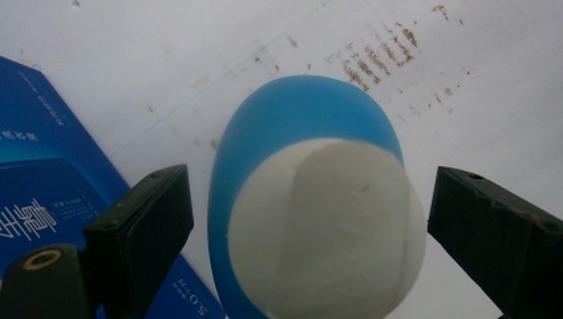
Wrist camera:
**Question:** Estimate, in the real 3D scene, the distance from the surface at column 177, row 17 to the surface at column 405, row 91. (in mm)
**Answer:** 193 mm.

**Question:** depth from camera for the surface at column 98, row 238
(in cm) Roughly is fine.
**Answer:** 6 cm.

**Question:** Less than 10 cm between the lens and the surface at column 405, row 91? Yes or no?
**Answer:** No.

